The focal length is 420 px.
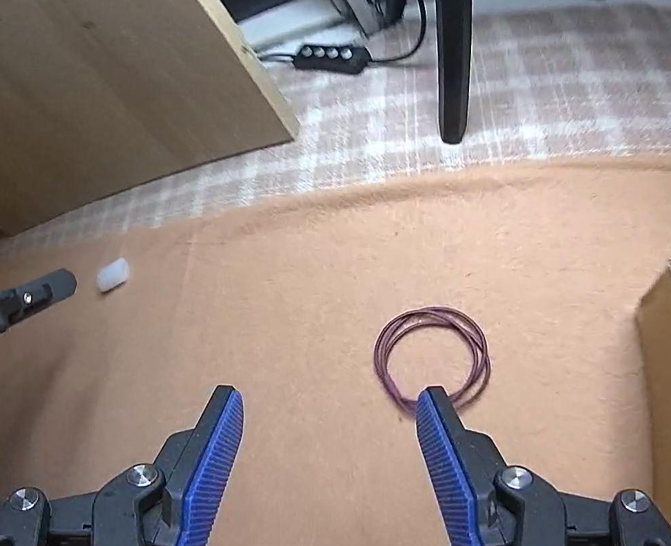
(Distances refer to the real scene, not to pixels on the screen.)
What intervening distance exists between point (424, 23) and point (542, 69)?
96 mm

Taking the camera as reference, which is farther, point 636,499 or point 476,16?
point 476,16

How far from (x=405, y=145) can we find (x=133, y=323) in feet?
0.767

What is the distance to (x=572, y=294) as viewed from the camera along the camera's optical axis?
0.556 feet

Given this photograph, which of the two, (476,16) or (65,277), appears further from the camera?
(476,16)

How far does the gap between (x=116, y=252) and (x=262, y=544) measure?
27.2 centimetres

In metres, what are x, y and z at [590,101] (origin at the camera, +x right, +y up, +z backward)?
(0.151, 0.103, -0.199)

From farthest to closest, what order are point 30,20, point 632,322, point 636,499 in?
1. point 30,20
2. point 632,322
3. point 636,499

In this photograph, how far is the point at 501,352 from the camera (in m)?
0.176

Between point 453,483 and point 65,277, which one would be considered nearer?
point 453,483

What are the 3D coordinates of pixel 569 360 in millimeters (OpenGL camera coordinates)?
(103, -37, -160)

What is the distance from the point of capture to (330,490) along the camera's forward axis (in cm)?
18.6

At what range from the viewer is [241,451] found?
8.45 inches

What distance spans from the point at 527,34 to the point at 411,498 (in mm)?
295

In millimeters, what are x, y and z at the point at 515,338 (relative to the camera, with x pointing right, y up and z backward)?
(81, -29, -175)

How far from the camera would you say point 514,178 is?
200mm

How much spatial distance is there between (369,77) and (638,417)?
0.268m

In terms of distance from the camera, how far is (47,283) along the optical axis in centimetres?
21.3

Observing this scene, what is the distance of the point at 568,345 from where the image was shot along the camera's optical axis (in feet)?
0.534

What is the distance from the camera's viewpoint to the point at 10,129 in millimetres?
305

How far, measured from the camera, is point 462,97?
0.211m

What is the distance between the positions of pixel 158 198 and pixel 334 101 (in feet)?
0.569

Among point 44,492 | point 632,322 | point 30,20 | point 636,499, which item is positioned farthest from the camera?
point 44,492
